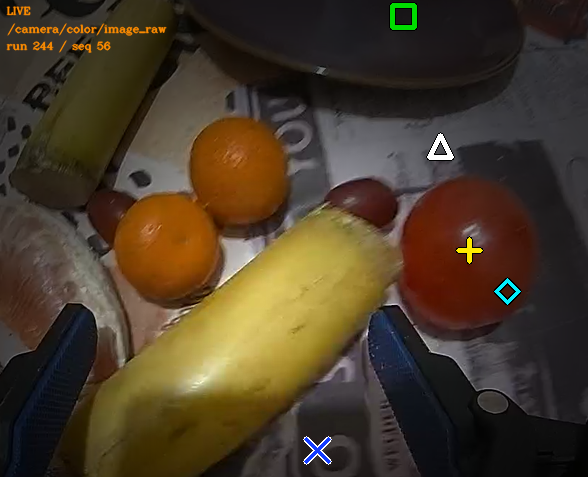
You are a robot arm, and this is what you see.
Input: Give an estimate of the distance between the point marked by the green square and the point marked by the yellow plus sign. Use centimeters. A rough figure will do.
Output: 15
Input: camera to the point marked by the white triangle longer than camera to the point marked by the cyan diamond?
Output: Yes.
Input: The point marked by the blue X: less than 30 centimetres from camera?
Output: Yes.
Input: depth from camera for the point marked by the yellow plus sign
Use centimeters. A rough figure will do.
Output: 12
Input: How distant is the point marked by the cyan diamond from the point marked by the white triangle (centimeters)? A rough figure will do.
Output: 8
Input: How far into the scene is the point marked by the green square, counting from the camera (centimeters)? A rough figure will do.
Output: 21
